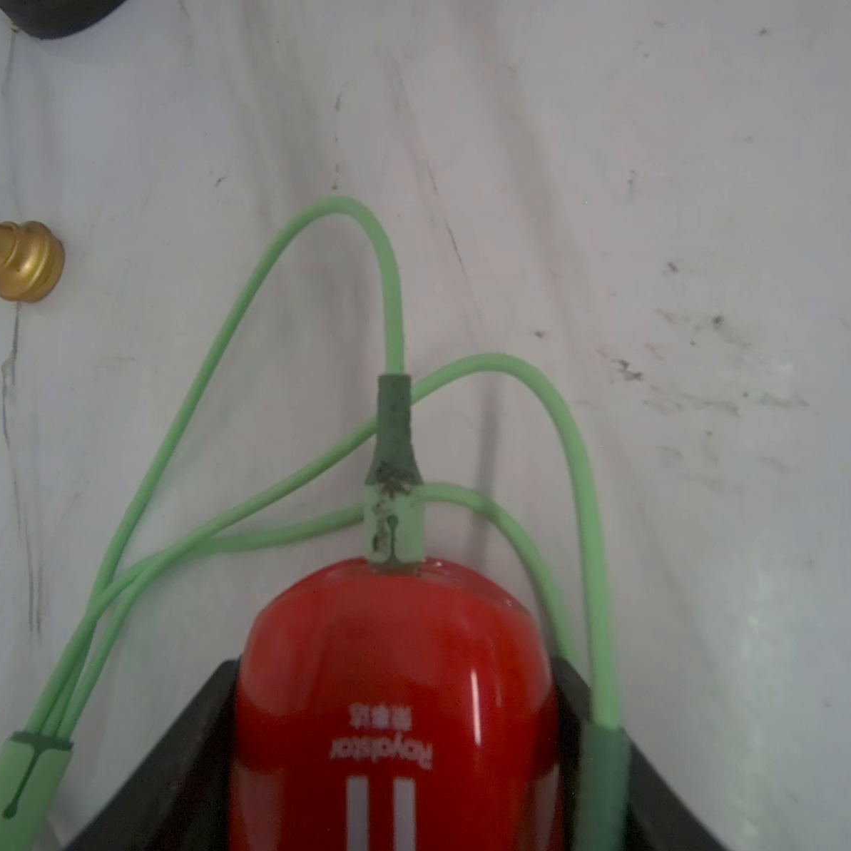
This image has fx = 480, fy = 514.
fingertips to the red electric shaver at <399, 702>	3.2 cm.
